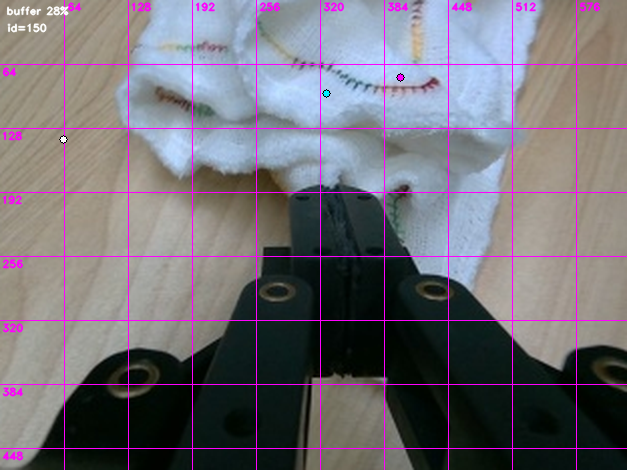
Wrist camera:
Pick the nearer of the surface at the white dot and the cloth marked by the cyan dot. The cloth marked by the cyan dot.
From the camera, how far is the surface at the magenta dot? 0.12 meters.
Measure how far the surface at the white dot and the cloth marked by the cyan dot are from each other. 0.10 meters.
